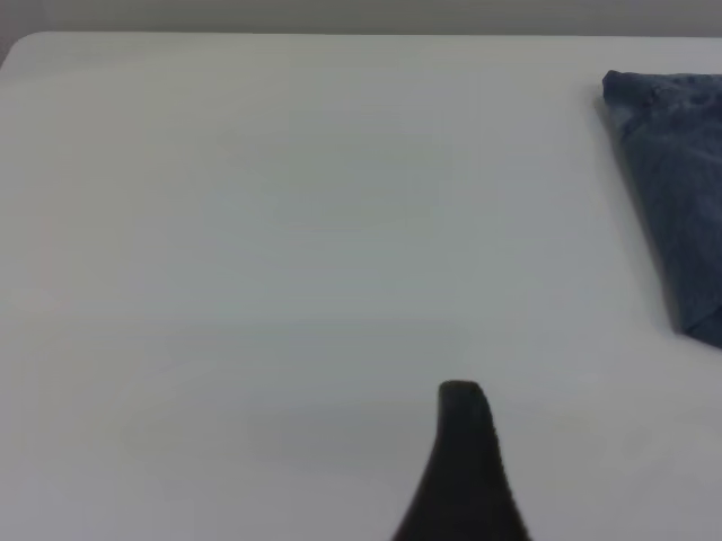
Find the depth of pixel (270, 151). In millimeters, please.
Approximately 617 millimeters
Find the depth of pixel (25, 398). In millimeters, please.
Approximately 464 millimeters
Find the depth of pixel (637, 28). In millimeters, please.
Approximately 781 millimeters
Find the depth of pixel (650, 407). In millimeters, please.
Approximately 469 millimeters
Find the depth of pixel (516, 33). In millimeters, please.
Approximately 782 millimeters
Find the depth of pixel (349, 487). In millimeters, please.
Approximately 430 millimeters
